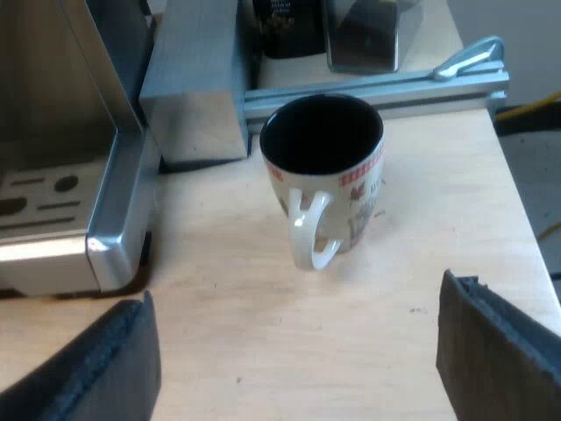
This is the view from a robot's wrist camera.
**Let me know the depth of the rail at (386, 88). Roughly is fine. Tell me briefly.**
I'd estimate 50 cm.

**am i right that the spot at (17, 136) is further from camera than the spot at (501, 276)**
yes

**need distance the rail at (386, 88) to the spot at (282, 236)
Roughly is fine. Tell me briefly.**
About 18 cm apart.

**Tell me how far into the scene the spot at (282, 236) sits, measured from the camera. Roughly is fine. Tell me briefly.**
Close to 43 cm.

**What's the range from the camera to the spot at (178, 59)? Roughly is fine. Tell me briefly.**
That's 49 cm.

**Distance between the spot at (501, 276) and the spot at (471, 66) please
Roughly is fine. Tell me briefly.**
Close to 22 cm.

**What's the camera's distance to the spot at (444, 321)? Roughly is fine. Tell me briefly.**
The depth is 11 cm.

**The spot at (444, 321) and the spot at (173, 394): distance? Roughly is fine. Tell me briefly.**
Around 28 cm.

